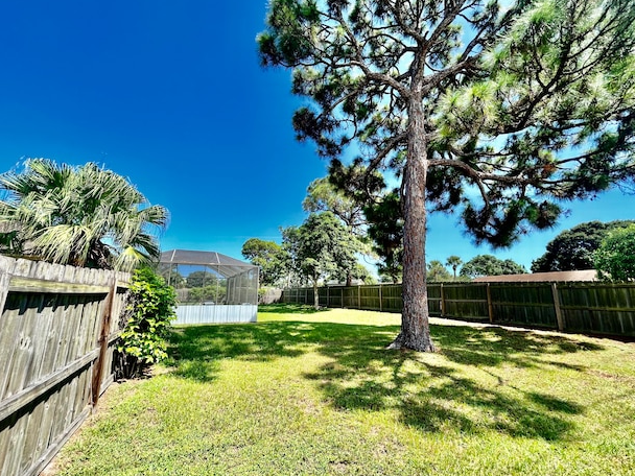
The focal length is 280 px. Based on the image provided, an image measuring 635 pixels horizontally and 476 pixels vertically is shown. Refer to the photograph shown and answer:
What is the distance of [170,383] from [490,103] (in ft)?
22.4

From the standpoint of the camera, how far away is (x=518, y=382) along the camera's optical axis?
368 centimetres

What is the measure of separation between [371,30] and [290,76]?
242 cm

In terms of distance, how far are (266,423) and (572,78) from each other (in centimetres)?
707

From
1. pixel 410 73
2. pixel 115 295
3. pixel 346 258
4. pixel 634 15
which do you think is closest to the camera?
pixel 115 295

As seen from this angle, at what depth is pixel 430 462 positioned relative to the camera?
2.04 m

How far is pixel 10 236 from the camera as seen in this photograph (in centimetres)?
440

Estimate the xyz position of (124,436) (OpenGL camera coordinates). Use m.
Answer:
(-1.64, -1.69, -2.38)

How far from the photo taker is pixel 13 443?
1500 millimetres

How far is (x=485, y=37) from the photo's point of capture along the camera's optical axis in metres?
6.57

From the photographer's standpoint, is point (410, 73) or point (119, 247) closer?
point (119, 247)

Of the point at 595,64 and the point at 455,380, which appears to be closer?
the point at 455,380

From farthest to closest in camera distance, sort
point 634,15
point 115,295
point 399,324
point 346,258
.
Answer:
point 346,258
point 399,324
point 634,15
point 115,295

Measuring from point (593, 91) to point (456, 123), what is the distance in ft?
7.28

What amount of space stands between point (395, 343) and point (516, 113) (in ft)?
17.3

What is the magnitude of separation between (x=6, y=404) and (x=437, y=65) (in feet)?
34.3

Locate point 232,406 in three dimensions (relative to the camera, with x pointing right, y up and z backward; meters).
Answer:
(-0.92, -1.82, -3.02)

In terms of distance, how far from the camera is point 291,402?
313 centimetres

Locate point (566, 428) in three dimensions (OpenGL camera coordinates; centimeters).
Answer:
(224, -172, -253)

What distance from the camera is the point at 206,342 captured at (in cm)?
625

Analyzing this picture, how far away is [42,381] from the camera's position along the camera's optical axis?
67.1 inches

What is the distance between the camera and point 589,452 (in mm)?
2155

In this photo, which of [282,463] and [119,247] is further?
[119,247]
